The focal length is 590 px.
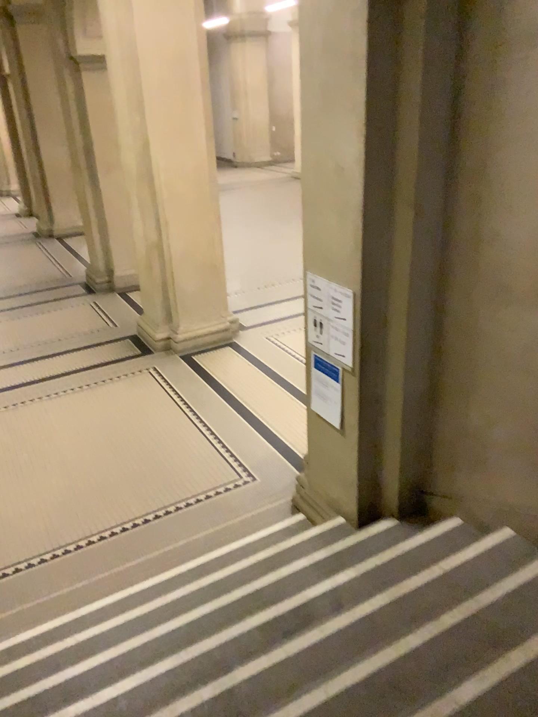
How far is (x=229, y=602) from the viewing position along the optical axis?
9.61 ft

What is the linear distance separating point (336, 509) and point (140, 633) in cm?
141

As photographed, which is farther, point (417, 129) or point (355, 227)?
point (355, 227)

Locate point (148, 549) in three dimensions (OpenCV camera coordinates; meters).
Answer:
(-0.80, 1.33, 3.97)

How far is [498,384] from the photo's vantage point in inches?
107

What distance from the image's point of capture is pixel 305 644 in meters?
2.31

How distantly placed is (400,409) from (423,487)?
553 millimetres

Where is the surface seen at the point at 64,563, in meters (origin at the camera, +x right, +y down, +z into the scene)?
(-1.34, 1.40, 3.89)

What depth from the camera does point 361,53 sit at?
2.52 m

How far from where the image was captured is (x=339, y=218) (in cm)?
294

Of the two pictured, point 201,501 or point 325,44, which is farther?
point 201,501

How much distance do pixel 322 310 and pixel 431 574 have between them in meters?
1.43

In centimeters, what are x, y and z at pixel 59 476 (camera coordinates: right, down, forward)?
(-167, 100, 472)

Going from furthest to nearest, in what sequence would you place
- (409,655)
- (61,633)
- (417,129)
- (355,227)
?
(61,633) → (355,227) → (417,129) → (409,655)

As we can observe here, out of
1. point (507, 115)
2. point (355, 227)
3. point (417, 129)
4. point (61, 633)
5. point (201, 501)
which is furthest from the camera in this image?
point (201, 501)

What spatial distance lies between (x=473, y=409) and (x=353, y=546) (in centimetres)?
104

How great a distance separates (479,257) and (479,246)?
0.05 m

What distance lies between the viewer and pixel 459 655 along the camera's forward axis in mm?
2057

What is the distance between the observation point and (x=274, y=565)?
10.7 feet

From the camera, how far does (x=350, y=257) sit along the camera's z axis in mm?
2932

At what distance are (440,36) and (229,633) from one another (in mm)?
2665

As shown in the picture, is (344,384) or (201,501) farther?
(201,501)

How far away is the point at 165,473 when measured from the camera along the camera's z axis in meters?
4.71
